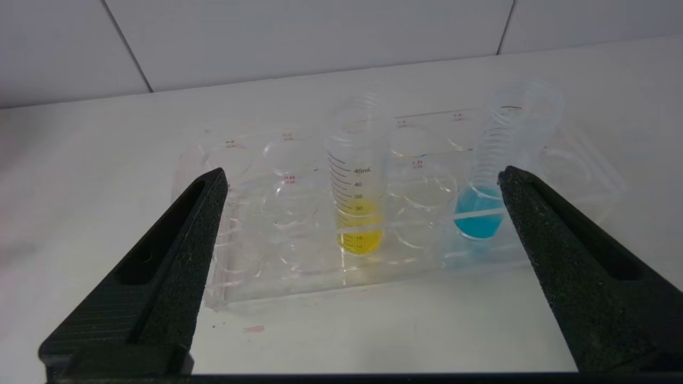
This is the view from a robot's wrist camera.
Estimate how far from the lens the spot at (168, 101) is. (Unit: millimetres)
375

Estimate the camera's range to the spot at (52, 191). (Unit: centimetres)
29.8

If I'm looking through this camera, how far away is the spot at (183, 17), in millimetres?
332

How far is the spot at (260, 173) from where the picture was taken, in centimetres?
30.1

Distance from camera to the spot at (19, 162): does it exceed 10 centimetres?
Yes.

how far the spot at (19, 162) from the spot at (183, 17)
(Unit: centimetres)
20.8

